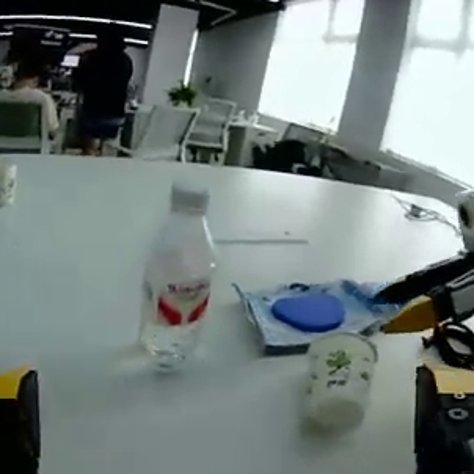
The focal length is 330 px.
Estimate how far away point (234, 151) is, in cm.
346.1
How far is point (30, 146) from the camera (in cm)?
194.2
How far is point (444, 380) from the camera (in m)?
0.082
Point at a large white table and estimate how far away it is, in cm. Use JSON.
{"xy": [76, 239], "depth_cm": 50.0}
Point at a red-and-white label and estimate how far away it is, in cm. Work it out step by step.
Position in the image: (181, 305)
Endpoints: (154, 308), (208, 299)
Apparent span = √((208 − 154)² + (308 − 299)²) = 55 px
Physical span ≈ 4.6 cm
Distance from the camera = focal length × physical span / apparent span = 330 × 4.6 / 55 = 27.6 cm
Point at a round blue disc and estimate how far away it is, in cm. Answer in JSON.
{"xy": [309, 311], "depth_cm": 41.7}
